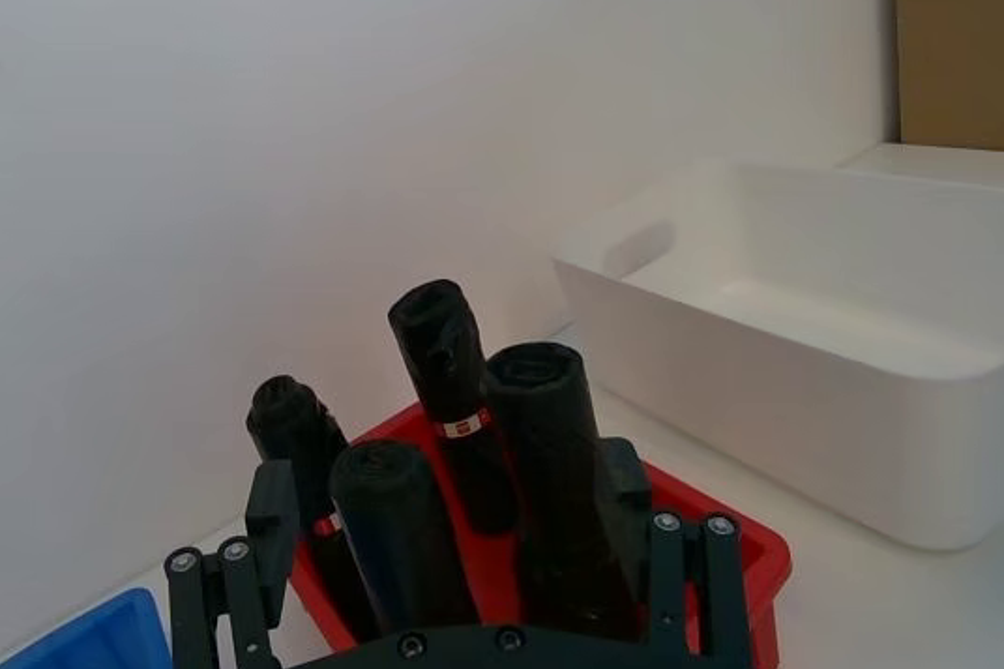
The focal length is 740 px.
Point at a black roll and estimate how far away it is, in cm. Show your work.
Position in the image: (384, 490)
Endpoints: (354, 555), (449, 521)
Apparent size = sqrt((449 - 354)**2 + (555 - 521)**2) = 101 px
Real size ~ 3.9 cm
Depth = focal length * real size / apparent size = 740 * 3.9 / 101 = 28.6 cm
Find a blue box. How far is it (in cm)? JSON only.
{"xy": [109, 649], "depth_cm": 38.8}
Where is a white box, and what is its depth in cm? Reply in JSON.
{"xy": [810, 317], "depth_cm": 56.2}
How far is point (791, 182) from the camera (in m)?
0.555
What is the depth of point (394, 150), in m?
0.549
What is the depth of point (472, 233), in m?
0.598
